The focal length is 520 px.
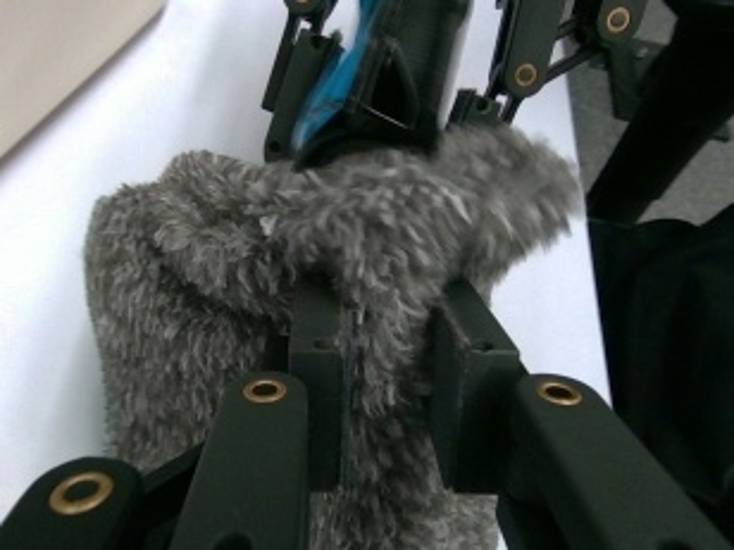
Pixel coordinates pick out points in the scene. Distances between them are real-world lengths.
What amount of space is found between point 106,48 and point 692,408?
0.358 m

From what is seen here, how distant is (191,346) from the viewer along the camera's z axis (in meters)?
0.114

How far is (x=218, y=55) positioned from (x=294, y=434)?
252mm

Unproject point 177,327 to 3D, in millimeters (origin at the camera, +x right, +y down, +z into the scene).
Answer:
(-43, 12, 115)

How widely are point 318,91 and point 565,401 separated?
93mm

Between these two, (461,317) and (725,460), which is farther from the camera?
(725,460)

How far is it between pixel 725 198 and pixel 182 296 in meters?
1.363

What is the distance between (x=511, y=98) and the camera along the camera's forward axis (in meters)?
0.131

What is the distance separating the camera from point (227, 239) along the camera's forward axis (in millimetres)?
106

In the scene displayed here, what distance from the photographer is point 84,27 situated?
0.220 metres

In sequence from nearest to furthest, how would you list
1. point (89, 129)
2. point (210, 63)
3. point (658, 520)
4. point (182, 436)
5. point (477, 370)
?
point (658, 520), point (477, 370), point (182, 436), point (89, 129), point (210, 63)

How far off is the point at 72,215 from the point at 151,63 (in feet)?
0.309

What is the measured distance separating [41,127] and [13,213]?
0.152 ft

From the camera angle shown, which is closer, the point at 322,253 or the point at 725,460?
the point at 322,253

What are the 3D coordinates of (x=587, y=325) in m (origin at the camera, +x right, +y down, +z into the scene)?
(0.097, 0.022, 0.235)

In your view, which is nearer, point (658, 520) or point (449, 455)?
point (658, 520)

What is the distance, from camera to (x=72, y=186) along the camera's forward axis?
0.219 m

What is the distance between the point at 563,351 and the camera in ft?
0.746

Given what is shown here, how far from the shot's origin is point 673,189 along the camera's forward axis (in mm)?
1167

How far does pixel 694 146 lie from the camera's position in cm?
46.6

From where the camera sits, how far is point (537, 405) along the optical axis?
70mm

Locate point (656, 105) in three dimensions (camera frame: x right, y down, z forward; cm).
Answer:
(24.0, -14.1, 44.4)

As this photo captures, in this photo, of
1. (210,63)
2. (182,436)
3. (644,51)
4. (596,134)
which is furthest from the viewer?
(644,51)
